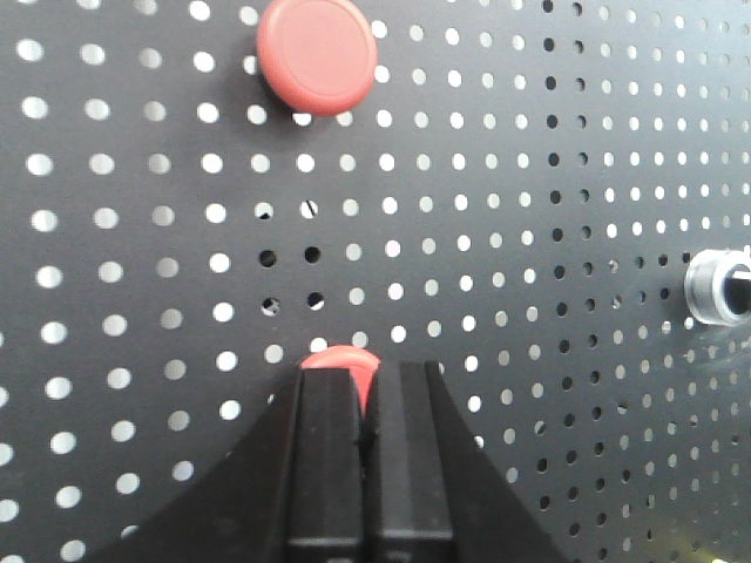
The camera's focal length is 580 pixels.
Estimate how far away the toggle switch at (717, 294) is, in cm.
26.6
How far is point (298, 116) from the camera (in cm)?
19.3
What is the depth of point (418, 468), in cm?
8.3
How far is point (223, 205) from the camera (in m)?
0.182
